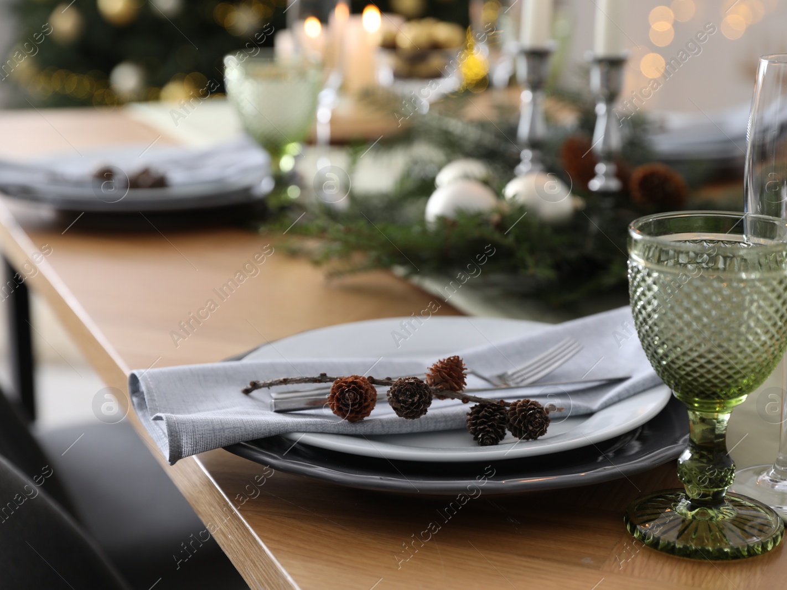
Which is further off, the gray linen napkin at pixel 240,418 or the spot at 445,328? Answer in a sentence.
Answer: Of the gray linen napkin at pixel 240,418 and the spot at 445,328, the one with the larger depth is the spot at 445,328.
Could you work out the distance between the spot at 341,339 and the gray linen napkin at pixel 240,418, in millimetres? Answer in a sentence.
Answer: In the real scene, the spot at 341,339 and the gray linen napkin at pixel 240,418 are separated by 181 mm, point to point.
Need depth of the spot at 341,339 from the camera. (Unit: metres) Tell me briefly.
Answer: The spot at 341,339 is at a depth of 0.891 m.
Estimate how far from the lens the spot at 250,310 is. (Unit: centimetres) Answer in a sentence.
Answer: The spot at 250,310 has a depth from the camera of 102.8 cm.
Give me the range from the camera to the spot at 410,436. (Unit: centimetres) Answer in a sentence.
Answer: The z-distance from the camera to the spot at 410,436 is 74.6 cm.
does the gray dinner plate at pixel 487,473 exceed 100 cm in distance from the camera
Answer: No
